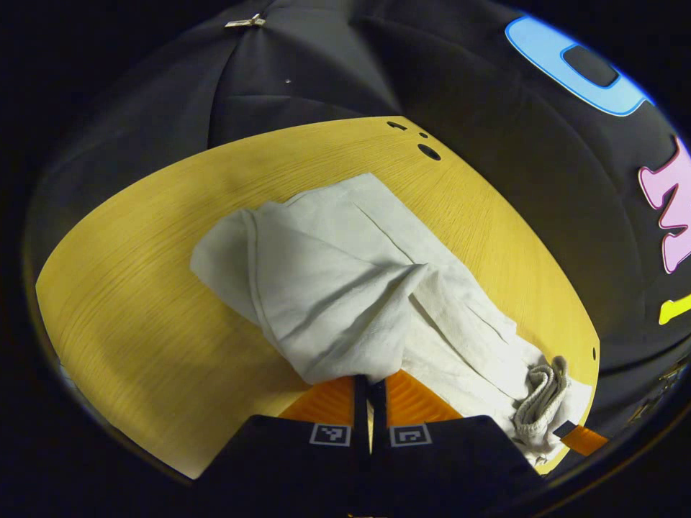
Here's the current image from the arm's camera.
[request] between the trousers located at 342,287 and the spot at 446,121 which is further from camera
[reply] spot at 446,121
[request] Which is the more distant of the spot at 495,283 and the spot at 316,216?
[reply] spot at 495,283
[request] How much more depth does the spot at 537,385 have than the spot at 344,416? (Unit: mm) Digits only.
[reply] 98
